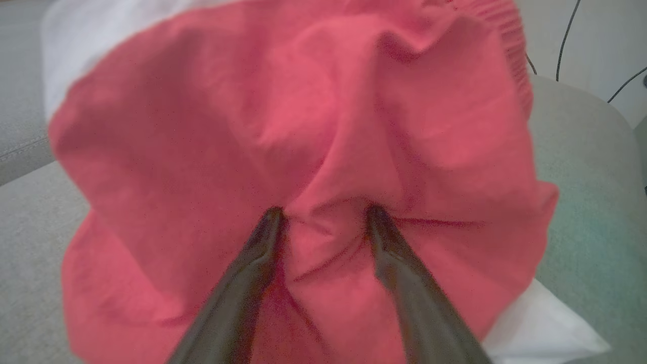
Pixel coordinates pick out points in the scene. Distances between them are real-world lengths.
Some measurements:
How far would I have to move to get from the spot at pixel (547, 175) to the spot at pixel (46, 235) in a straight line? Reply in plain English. I get 430 millimetres.
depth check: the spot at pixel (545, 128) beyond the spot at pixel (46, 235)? Yes
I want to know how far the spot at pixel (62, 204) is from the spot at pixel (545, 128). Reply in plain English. Just about 505 millimetres.
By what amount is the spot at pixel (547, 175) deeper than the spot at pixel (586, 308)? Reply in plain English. Approximately 85 millimetres.
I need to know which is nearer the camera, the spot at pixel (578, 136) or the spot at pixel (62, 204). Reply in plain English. The spot at pixel (62, 204) is nearer.
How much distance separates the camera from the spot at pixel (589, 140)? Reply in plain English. Maybe 272 millimetres.
